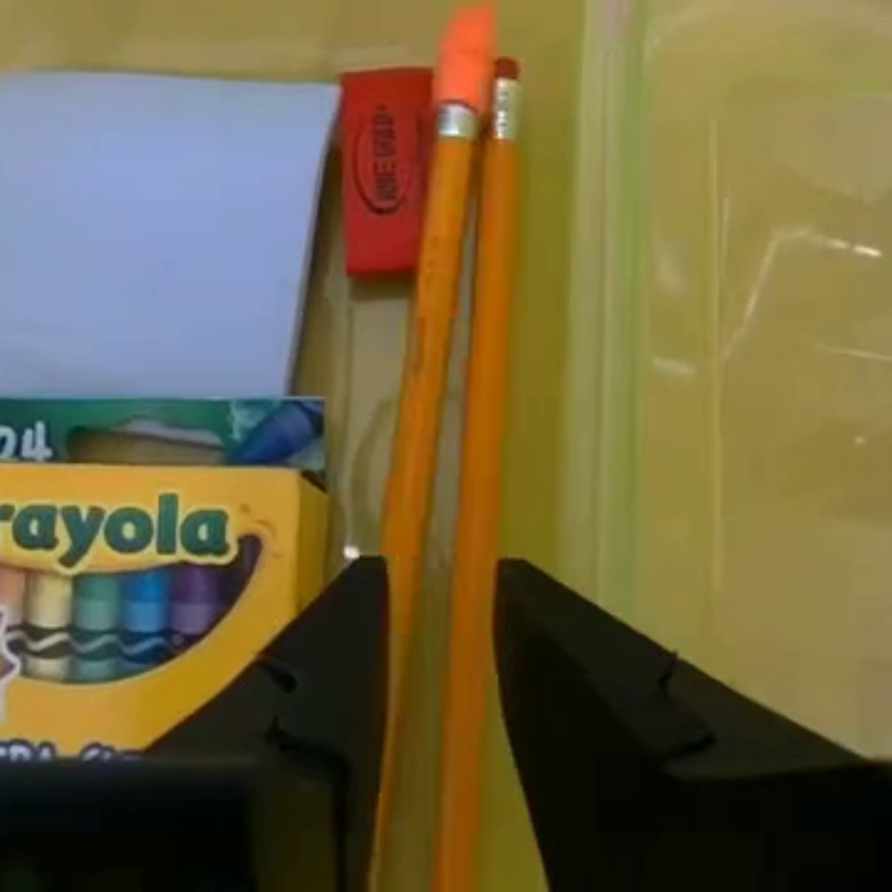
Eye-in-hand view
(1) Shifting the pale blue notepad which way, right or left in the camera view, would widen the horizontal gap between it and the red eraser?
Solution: Left.
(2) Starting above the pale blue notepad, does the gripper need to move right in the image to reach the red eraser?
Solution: Yes.
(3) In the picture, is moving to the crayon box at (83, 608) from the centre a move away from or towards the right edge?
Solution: Away from.
